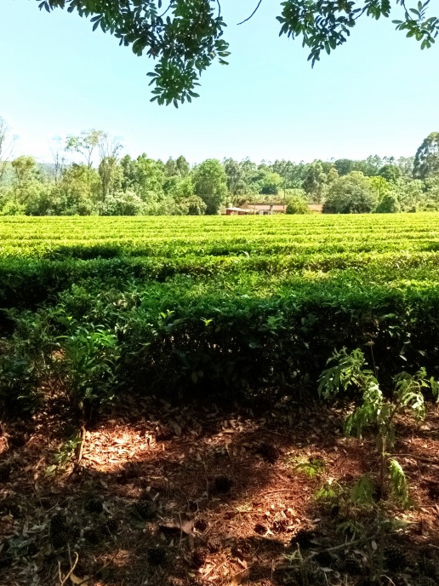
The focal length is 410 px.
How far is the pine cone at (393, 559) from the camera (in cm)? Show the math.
Edge pixels: (394, 546), (394, 572)
Physical size ≈ 11.8 cm
Apparent size = 572 - 546 = 26 px
Distance = focal length · physical size / apparent size = 410 · 11.8 / 26 = 186.1 cm
